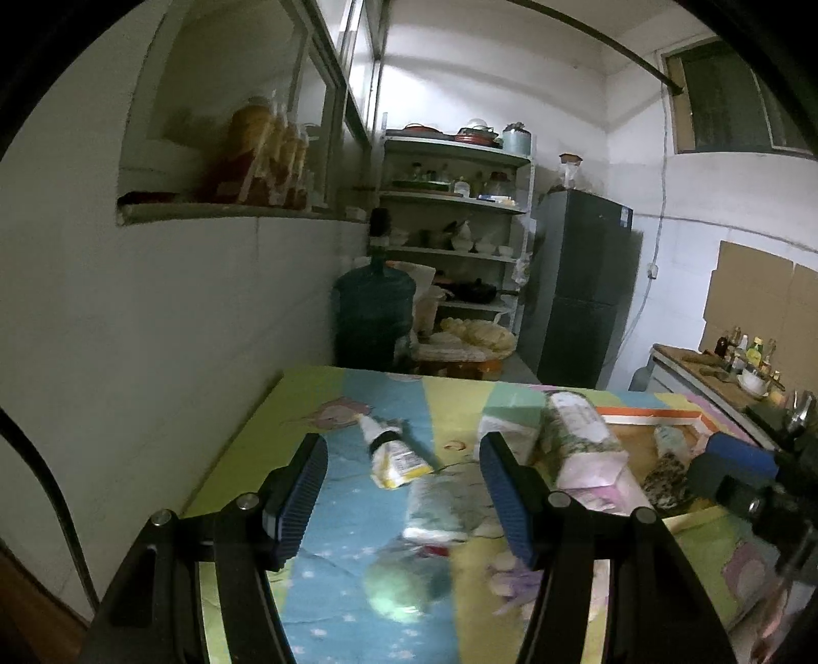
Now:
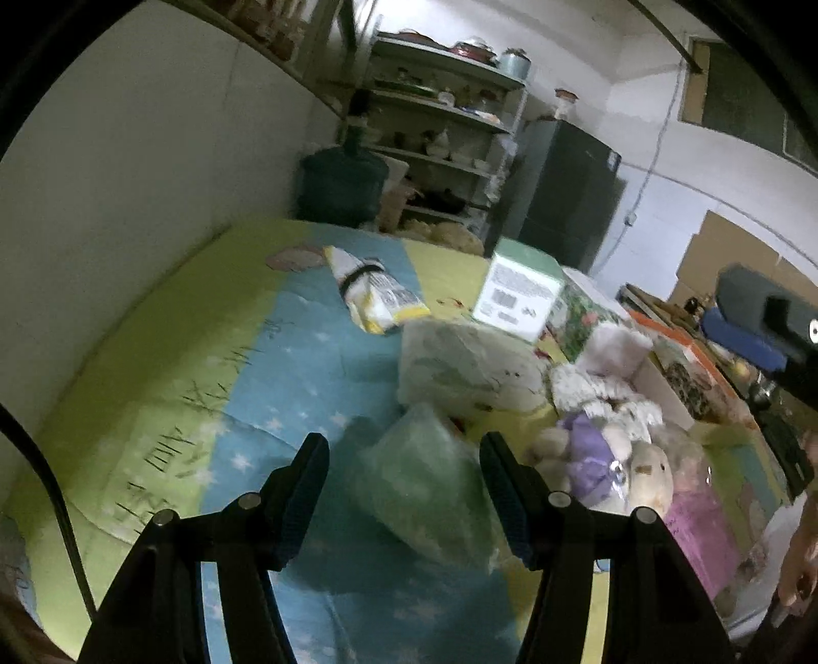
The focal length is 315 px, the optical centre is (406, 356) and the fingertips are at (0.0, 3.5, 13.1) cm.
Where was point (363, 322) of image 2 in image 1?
[381, 481]
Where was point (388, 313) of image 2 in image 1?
[399, 475]
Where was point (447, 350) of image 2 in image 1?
[434, 504]
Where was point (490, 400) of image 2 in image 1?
[462, 537]
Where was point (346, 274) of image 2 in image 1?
[371, 439]
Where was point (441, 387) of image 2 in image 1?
[427, 532]
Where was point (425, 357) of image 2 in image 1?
[419, 511]
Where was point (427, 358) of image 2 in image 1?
[420, 512]
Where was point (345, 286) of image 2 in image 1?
[371, 450]
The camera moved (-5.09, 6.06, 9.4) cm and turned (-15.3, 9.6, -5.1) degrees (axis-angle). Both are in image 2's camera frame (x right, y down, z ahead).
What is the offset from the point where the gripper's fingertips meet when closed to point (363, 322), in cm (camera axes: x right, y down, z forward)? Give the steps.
In image 1: (381, 481)
Lens distortion: too large to triangulate
Estimated depth ≈ 20.5 cm
Right of the camera = (x - centre x) · depth / focal length = (363 - 406) · 20.5 / 315 = -2.8 cm
Down from the camera = (y - centre y) · depth / focal length = (322 - 356) · 20.5 / 315 = -2.2 cm
Offset = (right, down, depth) - fingertips = (-2.8, -2.2, 20.5) - (0.0, 3.5, 13.1) = (-2.8, -5.7, 7.4) cm
Between the fingers? no
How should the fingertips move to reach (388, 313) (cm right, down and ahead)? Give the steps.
In image 1: (399, 475)
Lens distortion: too large to triangulate
Estimated depth ≈ 20.7 cm
Right of the camera = (x - centre x) · depth / focal length = (388 - 406) · 20.7 / 315 = -1.2 cm
Down from the camera = (y - centre y) · depth / focal length = (313 - 356) · 20.7 / 315 = -2.8 cm
Offset = (right, down, depth) - fingertips = (-1.2, -2.8, 20.7) - (0.0, 3.5, 13.1) = (-1.2, -6.3, 7.6) cm
Between the fingers? no
